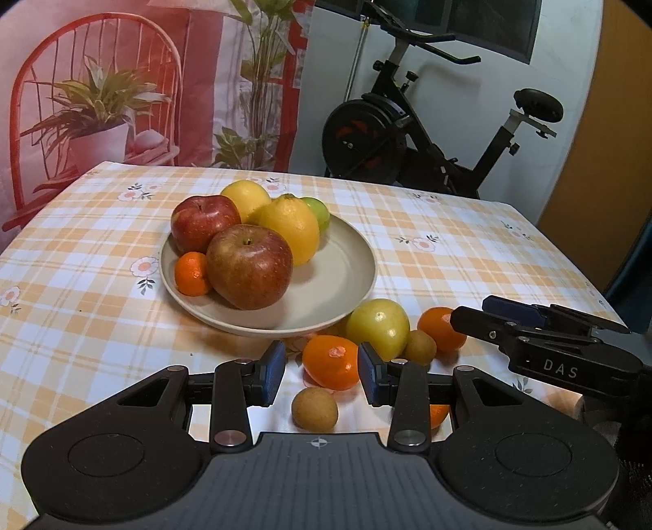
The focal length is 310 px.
Sliding the red apple @ (247, 258) over to the exercise bike @ (365, 133) would move it in the image in this vertical direction: up.
Since the green fruit @ (379, 323) won't move, the red apple @ (247, 258) must go to the right in the image to meet it.
To place the exercise bike @ (365, 133) at the small orange fruit @ (191, 278), the robot would have to move it horizontally to the left in the image.
In image terms, the vertical direction the exercise bike @ (365, 133) must move to reach the small orange fruit @ (191, 278) is down.
toward the exercise bike @ (365, 133), the camera-relative depth direction for the small orange fruit @ (191, 278): farther
